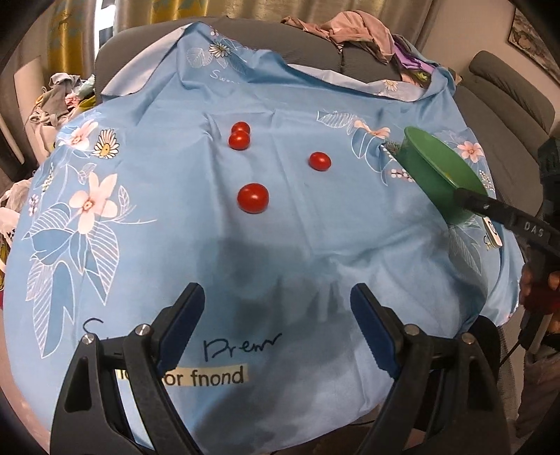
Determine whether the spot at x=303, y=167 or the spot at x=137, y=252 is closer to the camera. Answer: the spot at x=137, y=252
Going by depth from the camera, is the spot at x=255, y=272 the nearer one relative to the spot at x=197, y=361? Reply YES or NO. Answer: NO
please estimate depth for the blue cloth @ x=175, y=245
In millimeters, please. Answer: approximately 176 mm
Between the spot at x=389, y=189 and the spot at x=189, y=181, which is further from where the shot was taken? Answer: the spot at x=389, y=189
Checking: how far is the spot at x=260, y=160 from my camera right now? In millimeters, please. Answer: approximately 275 mm
